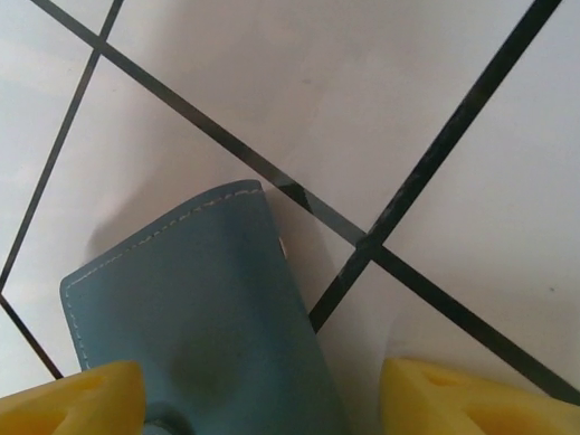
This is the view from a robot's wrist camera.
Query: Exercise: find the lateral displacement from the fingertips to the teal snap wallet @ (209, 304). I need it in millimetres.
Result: Left 11 mm
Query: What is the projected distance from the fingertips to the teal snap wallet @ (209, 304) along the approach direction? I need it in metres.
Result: 0.009 m
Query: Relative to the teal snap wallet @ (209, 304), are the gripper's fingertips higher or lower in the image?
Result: Lower
